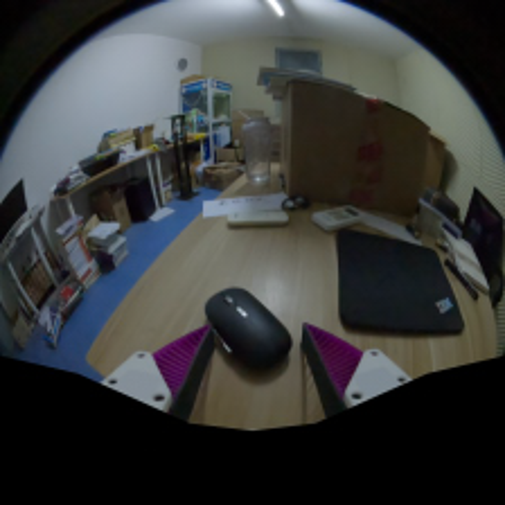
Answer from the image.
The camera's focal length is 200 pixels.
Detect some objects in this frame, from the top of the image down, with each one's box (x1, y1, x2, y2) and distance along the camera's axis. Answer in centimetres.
1. metal shelving unit: [180, 77, 232, 162]; 251.1 cm
2. large cardboard box: [282, 81, 428, 216]; 37.6 cm
3. large cardboard box: [232, 108, 264, 147]; 270.3 cm
4. clear plastic bottle: [243, 117, 273, 185]; 48.7 cm
5. large cardboard box: [133, 124, 153, 149]; 178.2 cm
6. large cardboard box: [214, 149, 246, 162]; 286.2 cm
7. large cardboard box: [203, 162, 243, 192]; 251.9 cm
8. large cardboard box: [90, 187, 131, 232]; 154.3 cm
9. white paper sheet: [203, 192, 286, 219]; 47.5 cm
10. white rectangular device: [311, 205, 363, 232]; 37.7 cm
11. white rectangular device: [228, 210, 289, 228]; 38.0 cm
12. white paper sheet: [358, 210, 422, 246]; 37.9 cm
13. black laptop: [336, 230, 464, 334]; 23.5 cm
14. black computer mouse: [205, 289, 291, 367]; 17.8 cm

